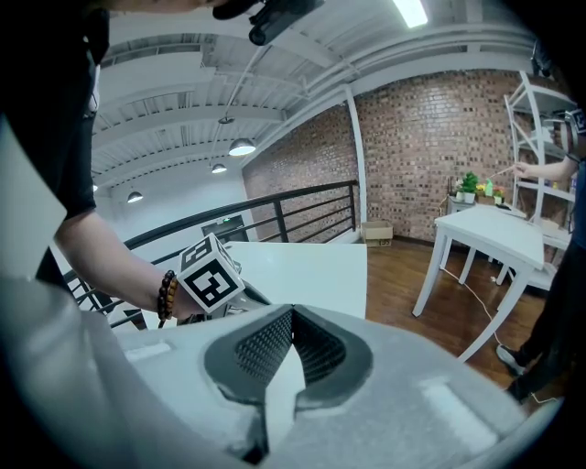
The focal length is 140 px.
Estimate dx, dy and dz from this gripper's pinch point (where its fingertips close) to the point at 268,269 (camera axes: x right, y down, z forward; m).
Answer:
(-0.085, 0.085, 0.373)

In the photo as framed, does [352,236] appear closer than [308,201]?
Yes

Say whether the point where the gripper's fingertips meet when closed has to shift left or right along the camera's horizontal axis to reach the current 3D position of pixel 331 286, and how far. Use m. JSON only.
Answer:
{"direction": "right", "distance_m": 0.105}

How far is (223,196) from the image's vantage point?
4.766 m

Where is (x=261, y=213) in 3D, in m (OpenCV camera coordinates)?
(-1.246, -0.651, 5.113)

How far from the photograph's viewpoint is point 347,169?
7.256ft

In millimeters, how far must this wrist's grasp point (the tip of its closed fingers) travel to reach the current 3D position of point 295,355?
177

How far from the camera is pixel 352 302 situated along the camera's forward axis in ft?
0.898

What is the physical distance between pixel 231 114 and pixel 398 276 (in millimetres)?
3649

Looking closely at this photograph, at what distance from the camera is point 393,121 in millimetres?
1369

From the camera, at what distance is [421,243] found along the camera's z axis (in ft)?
5.312

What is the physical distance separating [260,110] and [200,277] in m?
3.431

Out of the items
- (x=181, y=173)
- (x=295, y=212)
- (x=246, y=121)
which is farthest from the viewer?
(x=181, y=173)

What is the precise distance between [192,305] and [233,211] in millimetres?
1063

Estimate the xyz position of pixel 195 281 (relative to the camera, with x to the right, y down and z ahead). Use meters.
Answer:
(-0.126, 0.065, 0.149)

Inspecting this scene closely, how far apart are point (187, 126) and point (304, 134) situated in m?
2.548

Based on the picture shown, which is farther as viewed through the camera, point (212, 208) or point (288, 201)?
point (212, 208)

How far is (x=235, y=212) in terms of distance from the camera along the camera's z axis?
1.141m

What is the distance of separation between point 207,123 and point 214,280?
3.672 meters

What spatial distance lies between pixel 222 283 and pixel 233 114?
317.2 centimetres

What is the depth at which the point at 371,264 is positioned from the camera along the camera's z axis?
156.8cm

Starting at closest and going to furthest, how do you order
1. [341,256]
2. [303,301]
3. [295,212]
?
1. [303,301]
2. [341,256]
3. [295,212]

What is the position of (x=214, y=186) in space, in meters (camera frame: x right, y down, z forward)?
(-2.892, -1.624, 4.494)

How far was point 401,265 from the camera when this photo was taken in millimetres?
1392

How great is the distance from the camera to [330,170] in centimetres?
246.9

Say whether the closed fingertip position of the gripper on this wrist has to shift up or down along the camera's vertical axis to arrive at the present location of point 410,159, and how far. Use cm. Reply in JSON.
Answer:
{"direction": "up", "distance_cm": 101.4}

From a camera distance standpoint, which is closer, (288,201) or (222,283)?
(222,283)
